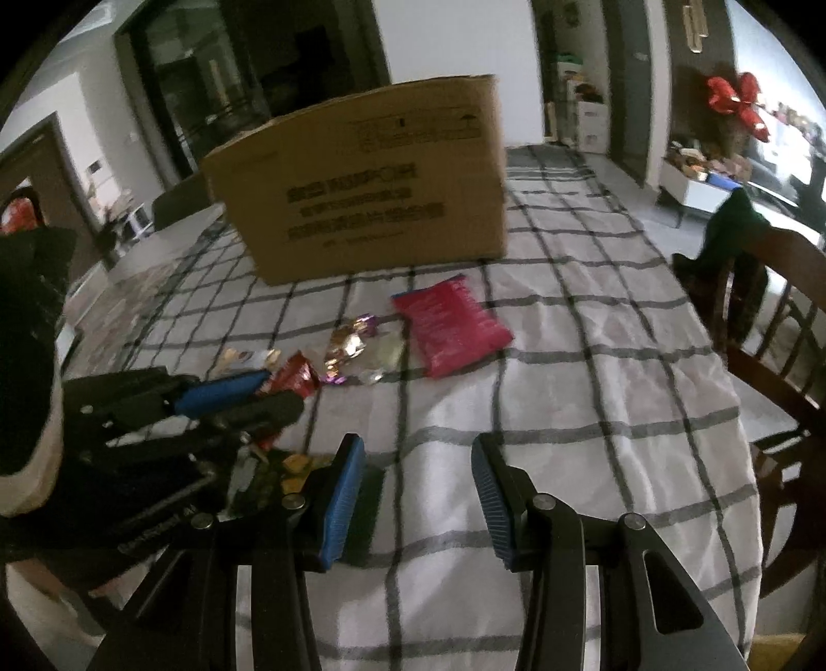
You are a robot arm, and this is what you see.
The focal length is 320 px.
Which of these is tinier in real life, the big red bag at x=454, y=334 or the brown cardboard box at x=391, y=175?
the big red bag
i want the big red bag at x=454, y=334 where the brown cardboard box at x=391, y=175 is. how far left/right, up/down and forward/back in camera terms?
4.0 centimeters to the left, then 11.2 centimeters up, then 0.7 centimeters forward
